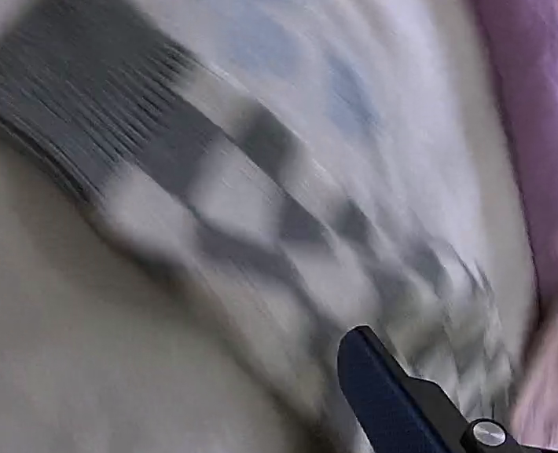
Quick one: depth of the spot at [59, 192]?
0.177 m

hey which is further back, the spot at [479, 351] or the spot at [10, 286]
the spot at [479, 351]

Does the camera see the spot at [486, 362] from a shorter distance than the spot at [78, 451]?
nope

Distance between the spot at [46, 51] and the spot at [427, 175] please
0.286 m

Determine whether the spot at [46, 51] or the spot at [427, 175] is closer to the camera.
the spot at [46, 51]

